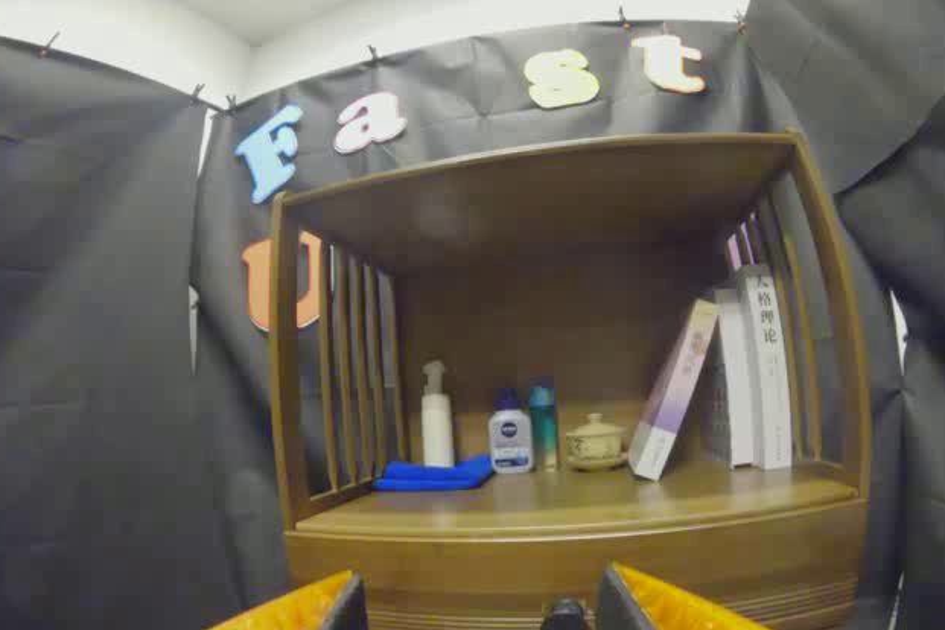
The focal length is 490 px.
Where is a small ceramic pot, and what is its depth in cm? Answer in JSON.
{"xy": [594, 443], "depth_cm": 65.1}
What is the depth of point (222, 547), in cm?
114.1
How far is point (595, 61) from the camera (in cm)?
106.9
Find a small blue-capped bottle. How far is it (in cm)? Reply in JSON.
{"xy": [510, 432], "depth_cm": 71.4}
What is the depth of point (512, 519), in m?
0.443
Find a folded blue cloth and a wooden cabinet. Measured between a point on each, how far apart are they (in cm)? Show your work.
Folded blue cloth: pixel (434, 475), depth ≈ 62.9 cm
Wooden cabinet: pixel (560, 528), depth ≈ 40.1 cm
Difference in the image plane ≈ 13.0 cm
Depth difference = 62.9 − 40.1 = 22.8 cm
Total distance = √(difference in the image plane² + depth difference²) = √(13.0² + 22.8²) = 26.2 cm
